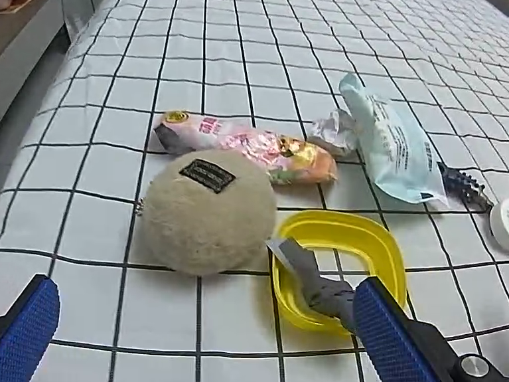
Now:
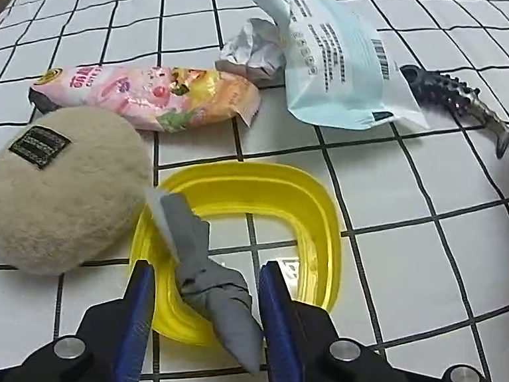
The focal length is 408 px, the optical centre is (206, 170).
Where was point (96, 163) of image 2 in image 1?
[257, 196]
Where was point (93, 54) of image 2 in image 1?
[194, 103]
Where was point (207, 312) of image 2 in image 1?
[329, 307]
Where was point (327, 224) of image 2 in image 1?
[393, 263]
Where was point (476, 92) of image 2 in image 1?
[482, 187]
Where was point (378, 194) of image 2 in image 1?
[416, 248]
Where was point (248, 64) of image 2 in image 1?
[334, 143]
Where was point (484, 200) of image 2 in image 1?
[482, 261]
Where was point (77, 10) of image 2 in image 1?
[167, 58]
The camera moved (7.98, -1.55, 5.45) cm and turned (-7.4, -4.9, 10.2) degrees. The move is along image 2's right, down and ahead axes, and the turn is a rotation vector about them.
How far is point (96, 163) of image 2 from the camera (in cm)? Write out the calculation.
Match in image 1: (257, 196)
Lens distortion: small
Without the rotation = (257, 196) rotated by (7.4, 4.9, -10.2) degrees = (292, 131)
Parallax in x = 292 - 96 = 196 px
Pixels from centre = 292 - 206 = 86 px
Depth = (focal length * move right - pixels from centre * move ahead) / parallax = (408 * 7.98 - 86 * 5.45) / 196 = (3255.84 - 468.7) / 196 = 2787.14 / 196 = 14.2 cm
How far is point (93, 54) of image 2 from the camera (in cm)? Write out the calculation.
Match in image 1: (194, 103)
Lens distortion: too large to triangulate
Estimated depth ≈ 25.7 cm
